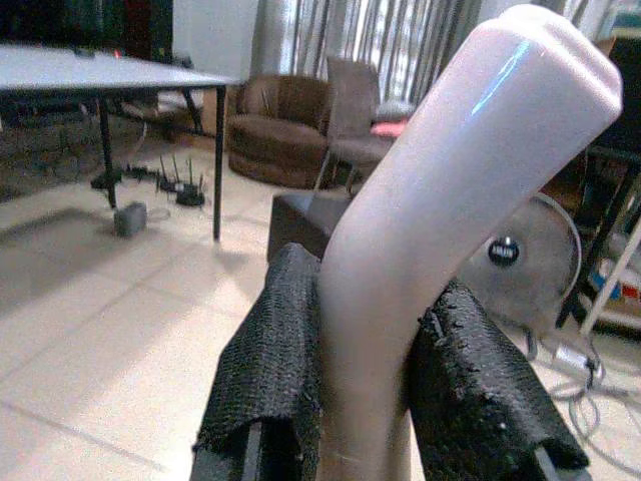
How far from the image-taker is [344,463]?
0.081 m

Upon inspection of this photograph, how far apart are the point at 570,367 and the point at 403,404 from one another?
138.9cm

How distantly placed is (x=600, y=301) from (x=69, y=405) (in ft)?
5.064

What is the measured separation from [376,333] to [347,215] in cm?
2.5

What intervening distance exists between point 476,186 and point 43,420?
3.481 ft

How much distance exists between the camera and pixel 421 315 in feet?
0.227

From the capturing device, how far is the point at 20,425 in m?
0.831

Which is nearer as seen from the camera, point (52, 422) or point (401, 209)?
point (401, 209)

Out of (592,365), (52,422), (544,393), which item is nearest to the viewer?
(544,393)

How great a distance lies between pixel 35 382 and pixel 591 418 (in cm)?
136.4

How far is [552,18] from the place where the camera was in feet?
0.220

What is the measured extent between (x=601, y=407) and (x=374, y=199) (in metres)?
1.350

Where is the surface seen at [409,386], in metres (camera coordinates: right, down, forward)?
(0.016, 0.027, 0.074)

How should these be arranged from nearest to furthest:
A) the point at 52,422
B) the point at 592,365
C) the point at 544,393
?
the point at 544,393
the point at 52,422
the point at 592,365

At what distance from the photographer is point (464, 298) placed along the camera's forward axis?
74 millimetres

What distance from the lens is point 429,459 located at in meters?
0.064

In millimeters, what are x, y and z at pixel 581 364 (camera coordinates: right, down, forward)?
(776, 379, 1209)

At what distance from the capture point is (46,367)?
3.145 ft

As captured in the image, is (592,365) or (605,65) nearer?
(605,65)

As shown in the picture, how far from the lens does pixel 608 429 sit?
3.391 feet

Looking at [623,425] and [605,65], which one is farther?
[623,425]

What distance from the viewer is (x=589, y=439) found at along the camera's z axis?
996 mm

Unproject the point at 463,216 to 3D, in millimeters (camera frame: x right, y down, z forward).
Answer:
(23, -3, 64)
